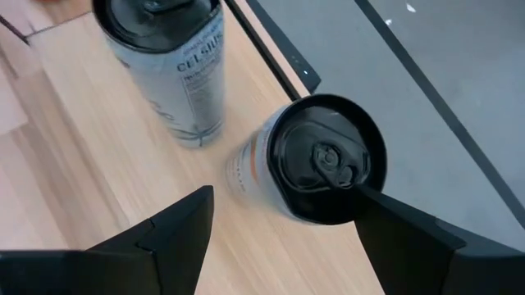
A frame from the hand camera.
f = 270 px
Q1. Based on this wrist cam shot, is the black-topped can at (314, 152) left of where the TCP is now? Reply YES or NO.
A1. NO

